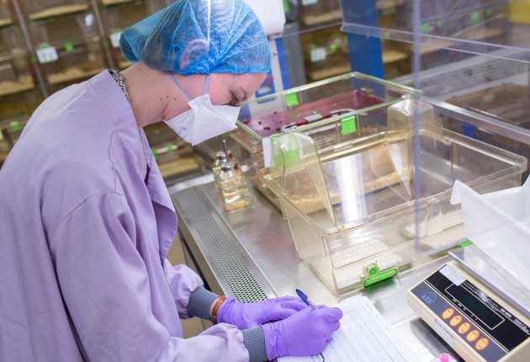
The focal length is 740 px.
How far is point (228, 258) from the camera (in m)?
1.463
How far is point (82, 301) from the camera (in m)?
1.058
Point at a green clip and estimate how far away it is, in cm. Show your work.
Position in the image: (378, 275)
Opposite edges: (363, 280), (396, 270)
Span in the image = sqrt((396 - 363)**2 + (280 - 270)**2) = 34 px
Physical span ~ 6.0 cm
Distance = focal length * physical span / span in the image = 740 * 6.0 / 34 = 130.6 cm
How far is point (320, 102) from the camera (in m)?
1.737
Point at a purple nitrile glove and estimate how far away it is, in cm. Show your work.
Position in the image: (258, 311)
Opposite edges: (217, 316), (306, 305)
Span in the image = sqrt((306 - 217)**2 + (316 - 305)**2) = 90 px
Physical span ~ 15.2 cm
Distance = focal length * physical span / span in the image = 740 * 15.2 / 90 = 125.0 cm
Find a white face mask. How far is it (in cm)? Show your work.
Position in the image: (203, 118)
Opposite edges: (164, 121), (238, 115)
Span in the image = sqrt((238 - 164)**2 + (121 - 115)**2) = 74 px
Physical span ~ 12.3 cm
Distance = focal length * physical span / span in the image = 740 * 12.3 / 74 = 123.0 cm
